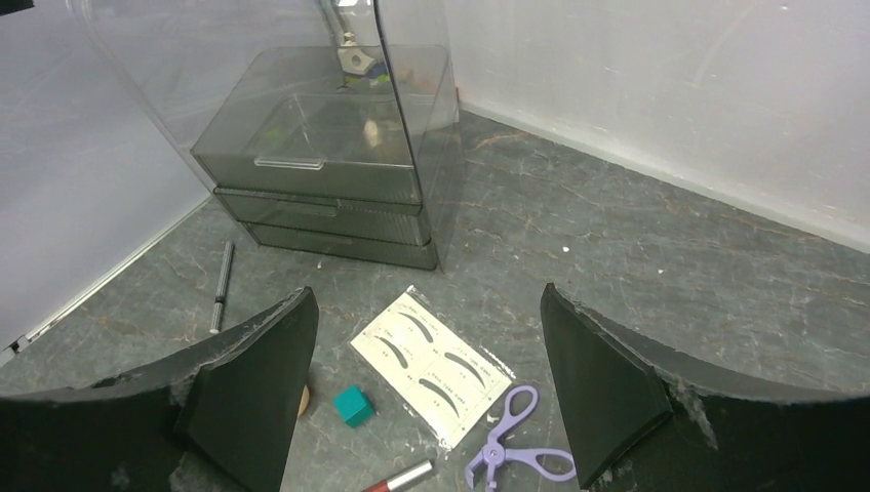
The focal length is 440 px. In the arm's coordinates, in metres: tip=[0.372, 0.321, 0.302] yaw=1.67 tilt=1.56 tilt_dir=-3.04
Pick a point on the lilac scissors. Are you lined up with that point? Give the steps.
Lilac scissors: at (493, 455)
Spot straight below the gripper: (479, 478)
Gap right in the image ~ 0.014 m
Gap up in the image ~ 0.014 m
Image right, in the arm's axes = (cos(yaw), sin(yaw)) = (cos(1.67), sin(1.67)) = (-0.099, 0.995)
Image up, in the arm's axes = (-sin(yaw), cos(yaw)) = (-0.995, -0.099)
Move = gap right * image right + gap up * image up = 0.014 * (-0.099, 0.995) + 0.014 * (-0.995, -0.099) = (-0.015, 0.013) m
New position = tip + move = (0.372, 0.321) + (-0.015, 0.013) = (0.357, 0.334) m
Length of the move = sqrt((-0.015)**2 + 0.013**2) = 0.01985 m
Lined up (within 0.02 m)? 0.01985 < 0.02, so yes
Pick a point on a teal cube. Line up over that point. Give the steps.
Teal cube: at (352, 404)
Spot straight below the gripper: (479, 478)
Gap right in the image ~ -0.109 m
Gap up in the image ~ 0.059 m
Image right, in the arm's axes = (cos(yaw), sin(yaw)) = (cos(1.67), sin(1.67)) = (-0.099, 0.995)
Image up, in the arm's axes = (-sin(yaw), cos(yaw)) = (-0.995, -0.099)
Move = gap right * image right + gap up * image up = -0.109 * (-0.099, 0.995) + 0.059 * (-0.995, -0.099) = (-0.048, -0.114) m
New position = tip + move = (0.372, 0.321) + (-0.048, -0.114) = (0.324, 0.207) m
Length of the move = sqrt((-0.048)**2 + (-0.114)**2) = 0.124 m
Already lined up (within 0.02 m)? 0.124 >= 0.02, so no
